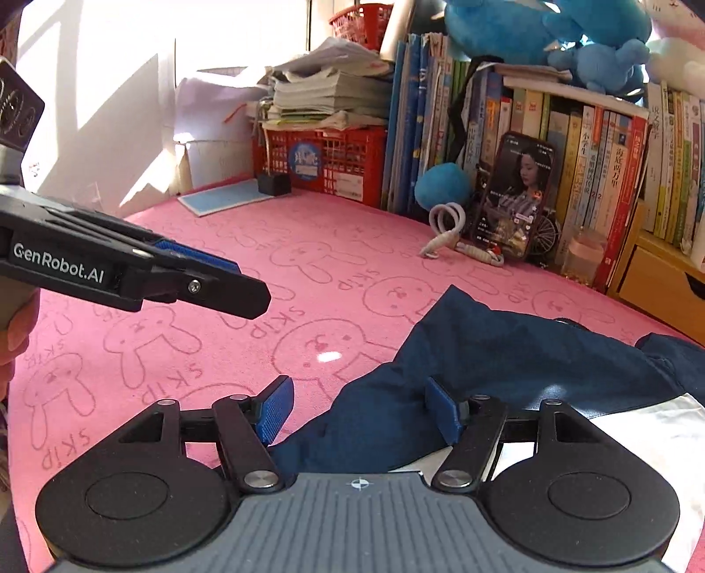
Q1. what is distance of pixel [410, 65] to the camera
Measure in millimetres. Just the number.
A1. 375

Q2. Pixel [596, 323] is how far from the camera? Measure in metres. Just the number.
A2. 0.287

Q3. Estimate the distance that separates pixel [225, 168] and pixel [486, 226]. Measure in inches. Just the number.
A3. 22.3

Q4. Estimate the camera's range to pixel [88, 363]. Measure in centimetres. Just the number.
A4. 21.1

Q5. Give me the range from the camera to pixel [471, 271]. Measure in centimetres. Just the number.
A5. 36.5

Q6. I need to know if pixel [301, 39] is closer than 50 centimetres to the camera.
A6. No.

